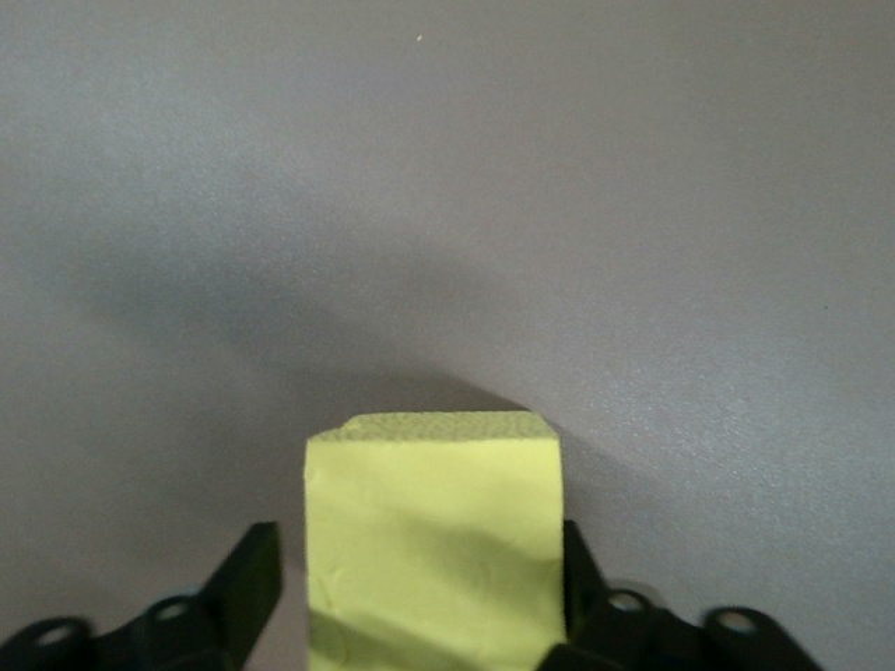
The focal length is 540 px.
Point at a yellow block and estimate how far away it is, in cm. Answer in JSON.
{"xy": [434, 510], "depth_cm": 12.2}
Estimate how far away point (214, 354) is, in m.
0.187
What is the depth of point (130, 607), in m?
0.188
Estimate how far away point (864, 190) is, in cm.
17.3
